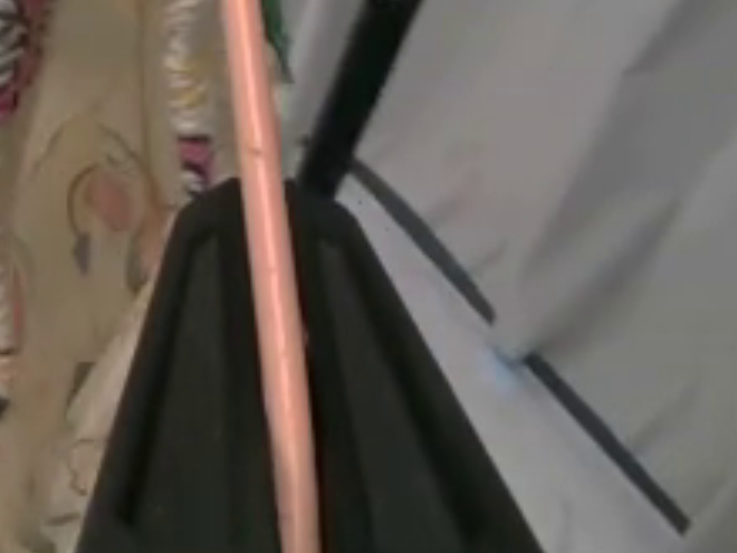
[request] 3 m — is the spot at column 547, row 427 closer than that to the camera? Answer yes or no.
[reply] yes
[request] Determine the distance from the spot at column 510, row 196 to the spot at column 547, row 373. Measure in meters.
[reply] About 0.27 m.
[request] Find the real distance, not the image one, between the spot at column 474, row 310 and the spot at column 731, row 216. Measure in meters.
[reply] About 0.43 m apart.
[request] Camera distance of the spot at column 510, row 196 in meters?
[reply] Depth: 1.72 m.
